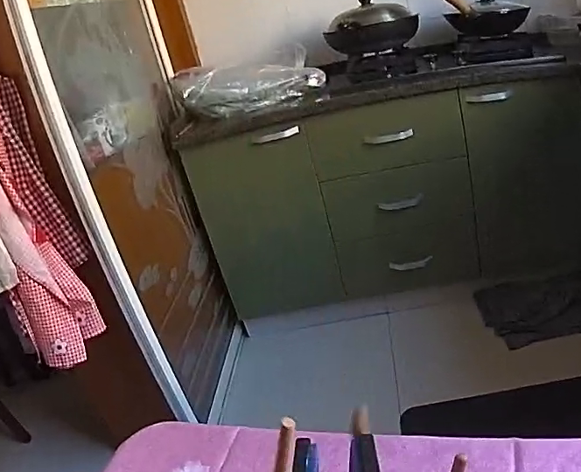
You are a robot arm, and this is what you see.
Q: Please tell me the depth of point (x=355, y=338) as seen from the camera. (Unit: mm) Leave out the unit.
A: 1818
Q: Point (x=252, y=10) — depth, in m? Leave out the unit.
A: 1.981
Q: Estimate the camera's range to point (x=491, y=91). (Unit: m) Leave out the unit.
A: 1.513
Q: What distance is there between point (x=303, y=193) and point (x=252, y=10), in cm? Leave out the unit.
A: 81.9
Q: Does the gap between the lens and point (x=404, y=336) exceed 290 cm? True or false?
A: False
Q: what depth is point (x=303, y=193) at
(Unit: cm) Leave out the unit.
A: 172.0
